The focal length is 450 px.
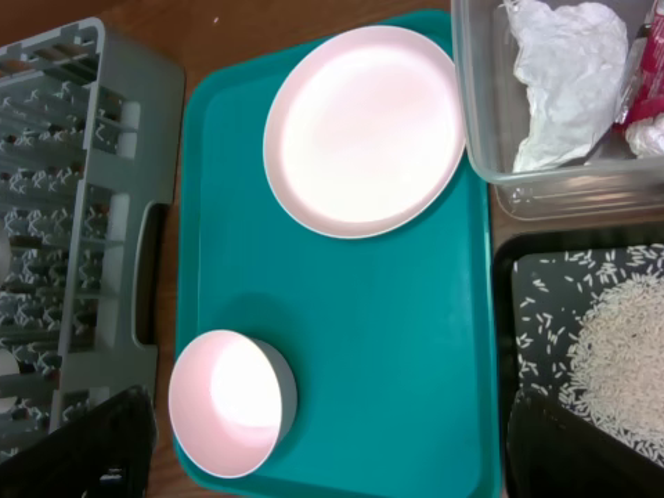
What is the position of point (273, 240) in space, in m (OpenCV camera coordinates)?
(-0.056, -0.009, 0.430)

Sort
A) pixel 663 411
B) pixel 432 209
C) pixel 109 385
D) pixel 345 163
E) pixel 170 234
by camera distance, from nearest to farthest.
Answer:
pixel 663 411 < pixel 432 209 < pixel 345 163 < pixel 109 385 < pixel 170 234

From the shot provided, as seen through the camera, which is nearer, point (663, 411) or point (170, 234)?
point (663, 411)

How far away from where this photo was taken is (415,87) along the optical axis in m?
0.380

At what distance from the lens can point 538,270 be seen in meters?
0.327

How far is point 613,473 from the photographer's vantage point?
62 mm

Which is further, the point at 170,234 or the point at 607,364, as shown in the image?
the point at 170,234

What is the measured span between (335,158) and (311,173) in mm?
26

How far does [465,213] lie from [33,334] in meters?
0.506

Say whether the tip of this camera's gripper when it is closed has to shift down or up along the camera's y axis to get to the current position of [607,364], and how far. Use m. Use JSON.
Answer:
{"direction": "down", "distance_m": 0.043}

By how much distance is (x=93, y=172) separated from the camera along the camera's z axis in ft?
1.363

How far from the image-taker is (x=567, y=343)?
1.025ft

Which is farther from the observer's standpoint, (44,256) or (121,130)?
(44,256)

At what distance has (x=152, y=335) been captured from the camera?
19.09 inches

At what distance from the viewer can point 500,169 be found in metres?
0.312

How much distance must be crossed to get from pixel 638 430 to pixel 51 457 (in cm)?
33.9

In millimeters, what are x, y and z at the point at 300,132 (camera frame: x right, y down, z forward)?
(-29, -110, 421)

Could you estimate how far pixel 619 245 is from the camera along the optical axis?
0.306 meters

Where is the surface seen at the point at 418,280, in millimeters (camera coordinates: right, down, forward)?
(70, 25, 364)

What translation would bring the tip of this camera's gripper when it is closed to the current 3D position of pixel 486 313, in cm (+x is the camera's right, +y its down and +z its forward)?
(11.5, 1.3, 23.9)

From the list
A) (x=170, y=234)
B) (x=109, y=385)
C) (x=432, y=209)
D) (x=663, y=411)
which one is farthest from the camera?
(x=170, y=234)

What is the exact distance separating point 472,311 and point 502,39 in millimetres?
210

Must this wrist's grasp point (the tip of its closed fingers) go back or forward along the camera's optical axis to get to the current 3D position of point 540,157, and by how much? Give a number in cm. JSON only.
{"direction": "forward", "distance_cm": 21.2}

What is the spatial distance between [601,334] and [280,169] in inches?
11.40

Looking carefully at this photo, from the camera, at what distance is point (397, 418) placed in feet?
1.174

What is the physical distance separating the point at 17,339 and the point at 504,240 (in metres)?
0.554

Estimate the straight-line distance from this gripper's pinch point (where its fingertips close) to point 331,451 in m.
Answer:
0.315
